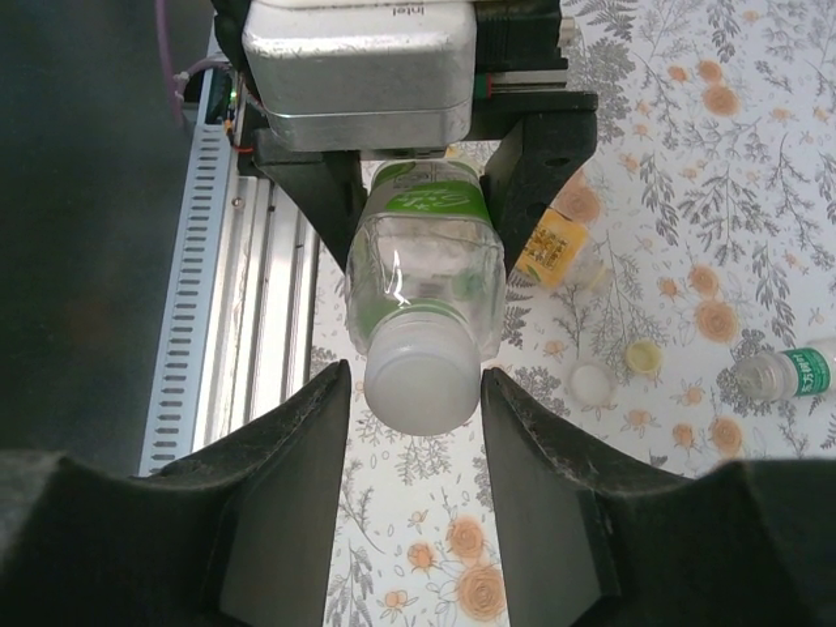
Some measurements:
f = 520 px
Q: Would pushing the pale yellow cap at pixel (643, 357) to the left, as seen from the camera, move it toward the whitish cap at pixel (421, 382)?
A: Yes
Q: Assuming they are the same real size, which would fill less of this camera's frame, the whitish cap at pixel (421, 382) or the white cap at pixel (591, 382)?
A: The white cap
Q: To come at the white cap at pixel (591, 382) from its side facing the gripper, should you approach it from its right or left, in the camera's view?
A: Left
Q: From the camera's view, the whitish cap at pixel (421, 382) is not on which side of the white cap at pixel (591, 382): left or right?
A: Right
Q: Could the gripper sweep through the whole right half of the photo and hit the pale yellow cap at pixel (643, 357)?
A: Yes
Q: Does `assert z(the whitish cap at pixel (421, 382)) <= z(the white cap at pixel (591, 382))` pass, with z the distance along the camera's optical axis?
A: Yes
